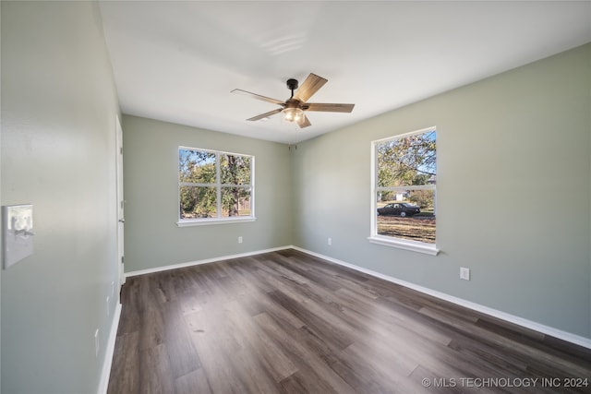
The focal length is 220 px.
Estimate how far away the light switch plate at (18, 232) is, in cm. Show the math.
Edges: (6, 205), (8, 268)
Real size ≈ 14.6 cm
Apparent size = √((8 - 6)² + (268 - 205)²) = 63 px
Depth = focal length × real size / apparent size = 220 × 14.6 / 63 = 51.0 cm
